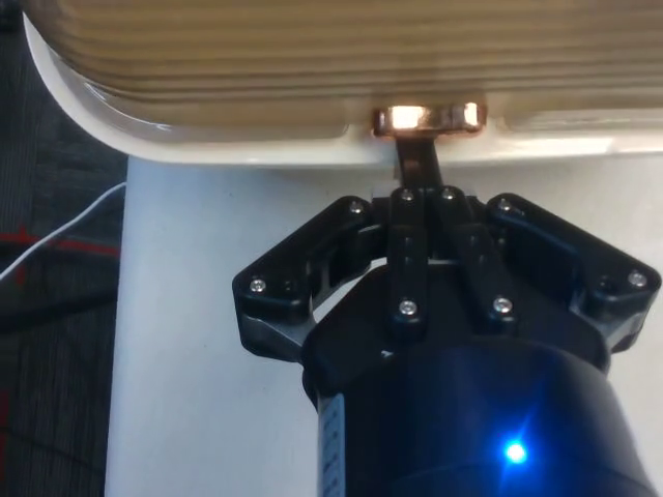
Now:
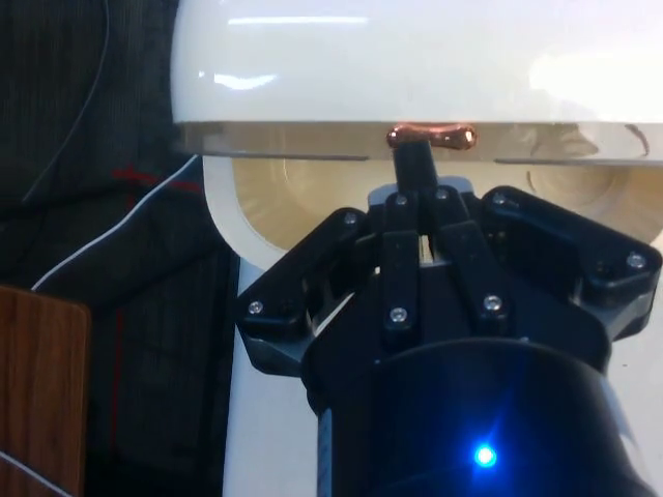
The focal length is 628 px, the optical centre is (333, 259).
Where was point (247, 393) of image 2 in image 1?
[132, 444]
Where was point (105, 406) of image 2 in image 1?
out of view
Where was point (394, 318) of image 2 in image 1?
moved
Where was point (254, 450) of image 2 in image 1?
out of view
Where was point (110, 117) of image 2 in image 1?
[0, 171]
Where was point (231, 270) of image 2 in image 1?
hidden
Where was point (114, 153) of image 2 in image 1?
[3, 213]
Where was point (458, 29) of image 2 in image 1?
out of view
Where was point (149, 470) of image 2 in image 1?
out of view
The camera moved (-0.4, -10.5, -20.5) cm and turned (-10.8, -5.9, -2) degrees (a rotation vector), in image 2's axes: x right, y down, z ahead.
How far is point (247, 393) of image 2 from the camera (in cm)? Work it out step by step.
Match in image 1: (132, 444)
Lens distortion: small
Corrected for the turn = (132, 444) rotated by (10.8, 5.9, 2) degrees = (203, 312)
Shift in y = 312 − 393 = -81 px
Pixels from centre = 312 − 259 = 53 px
Depth = (focal length × move down − pixels from centre × move ahead) ÷ shift = (628 × (-10.5) − 53 × (-20.5)) ÷ (-81) = (-6594 − (-1086.5)) ÷ (-81) = -5507.5 ÷ (-81) = 68.0 cm
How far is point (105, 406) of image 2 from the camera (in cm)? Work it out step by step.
Match in image 1: out of view, so can't triangulate
Depth ≈ 168.1 cm
